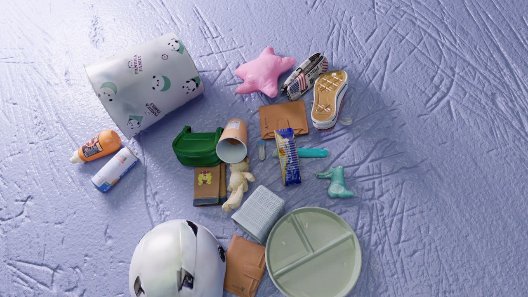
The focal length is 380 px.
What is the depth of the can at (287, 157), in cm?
97.5
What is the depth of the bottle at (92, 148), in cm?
107.6
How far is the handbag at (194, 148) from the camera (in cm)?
102.4
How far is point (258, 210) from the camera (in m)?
0.89
